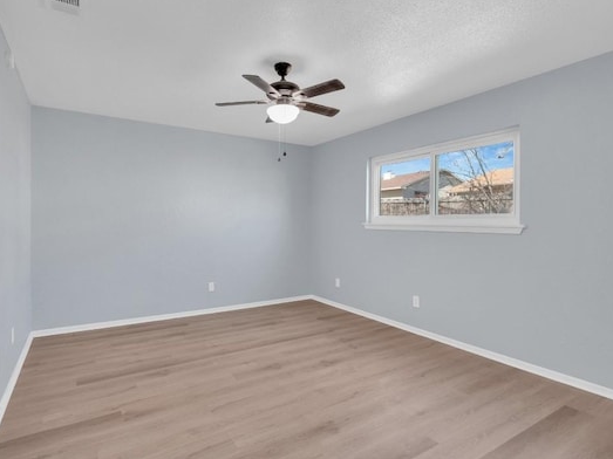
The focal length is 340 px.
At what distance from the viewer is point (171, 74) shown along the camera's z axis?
2676mm

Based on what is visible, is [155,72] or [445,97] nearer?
[155,72]

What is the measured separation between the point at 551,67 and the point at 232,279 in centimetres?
404

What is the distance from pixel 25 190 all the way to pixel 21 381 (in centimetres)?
171

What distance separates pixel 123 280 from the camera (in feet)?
12.6

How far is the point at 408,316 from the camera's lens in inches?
157

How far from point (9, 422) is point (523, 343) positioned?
12.5 ft

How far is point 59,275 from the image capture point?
3.47m

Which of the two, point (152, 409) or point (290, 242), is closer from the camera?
point (152, 409)

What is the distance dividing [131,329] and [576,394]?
408 cm

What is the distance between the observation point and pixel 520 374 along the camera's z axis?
2905 mm

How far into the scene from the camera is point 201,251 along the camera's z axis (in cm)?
441

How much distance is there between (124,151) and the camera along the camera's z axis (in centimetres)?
384

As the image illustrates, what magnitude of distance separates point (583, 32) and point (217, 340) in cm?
383

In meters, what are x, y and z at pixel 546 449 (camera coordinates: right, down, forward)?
(1.31, 1.21, 1.98)

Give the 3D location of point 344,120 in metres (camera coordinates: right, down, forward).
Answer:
(0.43, -1.32, 4.07)

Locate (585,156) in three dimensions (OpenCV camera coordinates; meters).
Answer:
(2.07, -0.55, 2.69)

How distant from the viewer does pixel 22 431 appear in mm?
1833

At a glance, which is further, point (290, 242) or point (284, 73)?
point (290, 242)

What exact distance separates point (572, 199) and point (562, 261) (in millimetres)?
486

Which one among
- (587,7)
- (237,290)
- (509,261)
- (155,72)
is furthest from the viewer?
(237,290)

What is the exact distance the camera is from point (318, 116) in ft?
12.7

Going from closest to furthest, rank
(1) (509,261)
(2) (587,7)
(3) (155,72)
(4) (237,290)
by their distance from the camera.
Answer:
(2) (587,7) < (3) (155,72) < (1) (509,261) < (4) (237,290)
